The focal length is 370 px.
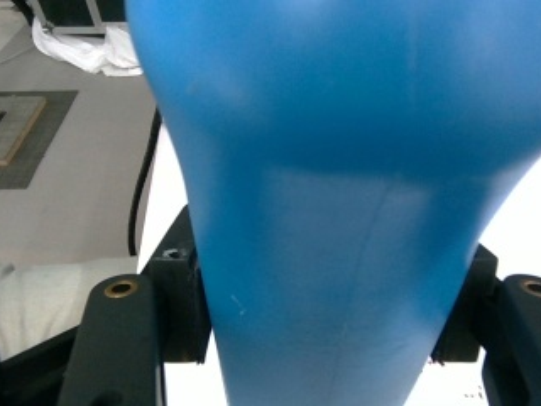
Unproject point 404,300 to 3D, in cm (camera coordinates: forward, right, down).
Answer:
(6.0, 2.2, 1.6)

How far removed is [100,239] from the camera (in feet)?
3.759

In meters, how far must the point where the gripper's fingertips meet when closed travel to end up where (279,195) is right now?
0.067

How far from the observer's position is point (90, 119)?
5.052 ft

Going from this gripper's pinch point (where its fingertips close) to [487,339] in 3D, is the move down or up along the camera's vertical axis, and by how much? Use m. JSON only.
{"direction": "down", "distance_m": 0.021}

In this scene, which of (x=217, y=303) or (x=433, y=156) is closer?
(x=433, y=156)

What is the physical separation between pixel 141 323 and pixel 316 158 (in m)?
0.042

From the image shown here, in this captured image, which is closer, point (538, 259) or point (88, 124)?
point (538, 259)

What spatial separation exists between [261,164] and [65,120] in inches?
68.96

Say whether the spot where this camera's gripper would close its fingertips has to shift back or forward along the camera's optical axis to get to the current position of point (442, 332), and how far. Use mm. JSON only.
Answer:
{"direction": "back", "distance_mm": 31}

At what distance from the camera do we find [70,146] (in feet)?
4.679

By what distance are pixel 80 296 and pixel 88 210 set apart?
885mm

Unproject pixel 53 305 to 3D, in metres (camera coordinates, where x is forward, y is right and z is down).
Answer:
(0.415, -0.246, 0.116)

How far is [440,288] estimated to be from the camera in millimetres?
62

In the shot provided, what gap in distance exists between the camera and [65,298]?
421mm

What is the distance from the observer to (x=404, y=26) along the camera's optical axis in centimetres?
3.3

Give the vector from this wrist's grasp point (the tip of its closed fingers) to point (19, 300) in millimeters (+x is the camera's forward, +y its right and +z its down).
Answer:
(298, -291, 103)

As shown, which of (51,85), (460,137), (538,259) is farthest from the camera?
(51,85)

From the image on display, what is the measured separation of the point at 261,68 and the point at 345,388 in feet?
0.230

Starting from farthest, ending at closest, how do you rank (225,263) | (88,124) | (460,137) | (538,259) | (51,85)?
(51,85)
(88,124)
(538,259)
(225,263)
(460,137)

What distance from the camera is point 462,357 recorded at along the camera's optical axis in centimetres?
8.2

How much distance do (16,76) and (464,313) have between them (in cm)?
219.4

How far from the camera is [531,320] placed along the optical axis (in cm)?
6.0

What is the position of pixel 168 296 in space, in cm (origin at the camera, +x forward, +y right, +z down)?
(7.6, -2.1, 1.9)

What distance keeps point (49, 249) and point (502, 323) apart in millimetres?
1280

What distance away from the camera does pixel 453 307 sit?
0.257 ft

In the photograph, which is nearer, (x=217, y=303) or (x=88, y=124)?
(x=217, y=303)
